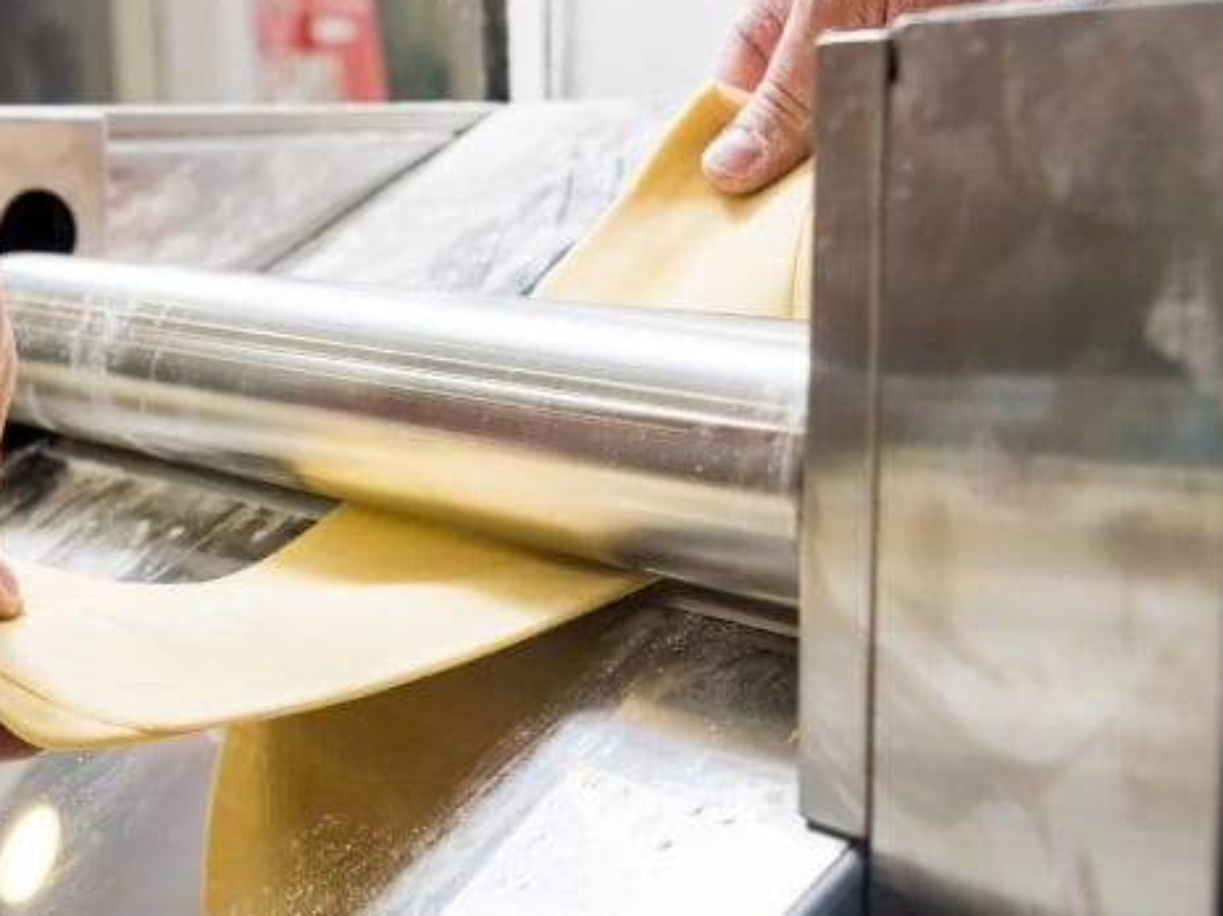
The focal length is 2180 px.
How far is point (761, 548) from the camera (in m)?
0.589
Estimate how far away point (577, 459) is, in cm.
63.9
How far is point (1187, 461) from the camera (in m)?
0.451
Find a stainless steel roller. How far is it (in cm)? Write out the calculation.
Pixel: (435, 406)
Edge pixels: (17, 335), (798, 469)
Size in the image = sqrt((798 - 17)^2 + (469 - 335)^2) = 792 px
True size ≈ 25.0 cm
Distance from the camera = focal length * true size / size in the image = 2180 * 25.0 / 792 = 68.8 cm
